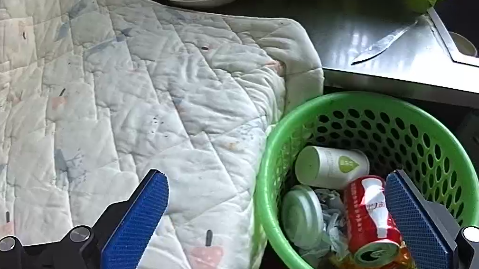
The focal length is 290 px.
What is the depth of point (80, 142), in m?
0.258
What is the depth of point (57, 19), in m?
0.382
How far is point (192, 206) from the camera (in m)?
0.224
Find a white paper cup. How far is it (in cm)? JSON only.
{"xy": [332, 166], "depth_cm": 36.5}
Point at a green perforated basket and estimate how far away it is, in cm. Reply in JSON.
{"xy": [455, 166], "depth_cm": 31.9}
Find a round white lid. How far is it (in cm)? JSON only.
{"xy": [302, 216], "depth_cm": 34.7}
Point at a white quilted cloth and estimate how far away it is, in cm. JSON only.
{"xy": [85, 95], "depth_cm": 30.7}
